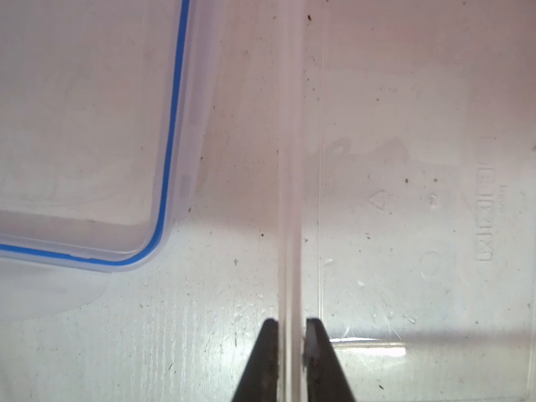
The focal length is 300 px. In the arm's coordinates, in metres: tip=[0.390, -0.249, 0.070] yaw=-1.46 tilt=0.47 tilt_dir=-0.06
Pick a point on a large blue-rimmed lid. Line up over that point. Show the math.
Large blue-rimmed lid: at (22, 20)
Going straight down, the gripper lands at: (281, 275)
Gap right in the image ≈ -0.119 m
Gap up in the image ≈ 0.115 m
Image right, in the arm's axes = (cos(yaw), sin(yaw)) = (cos(-1.46), sin(-1.46)) = (0.111, -0.994)
Image up, in the arm's axes = (-sin(yaw), cos(yaw)) = (0.994, 0.111)
Move = gap right × image right + gap up × image up = -0.119 × (0.111, -0.994) + 0.115 × (0.994, 0.111) = (0.101, 0.131) m
Target = tip + move = (0.390, -0.249) + (0.101, 0.131) = (0.491, -0.118) m
Length of the move = √(0.101² + 0.131²) = 0.165 m
Already lined up (within 0.02 m)? 0.165 ≥ 0.02, so no
